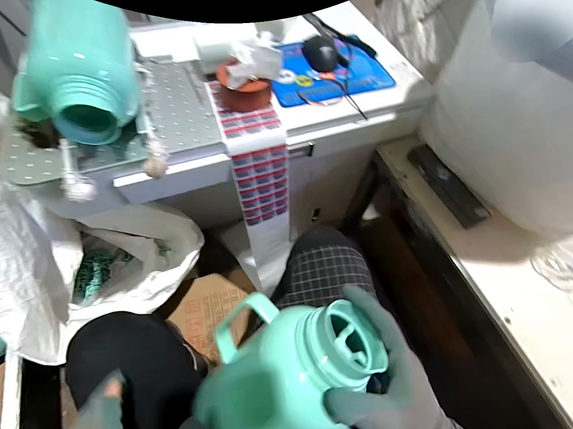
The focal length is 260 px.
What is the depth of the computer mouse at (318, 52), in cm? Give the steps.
Endpoints: (320, 35), (320, 72)
Actual size ≈ 8.0 cm
Size in pixels = 72 − 35 = 37 px
Depth = focal length × actual size ÷ size in pixels = 260 × 8.0 ÷ 37 = 56.2 cm
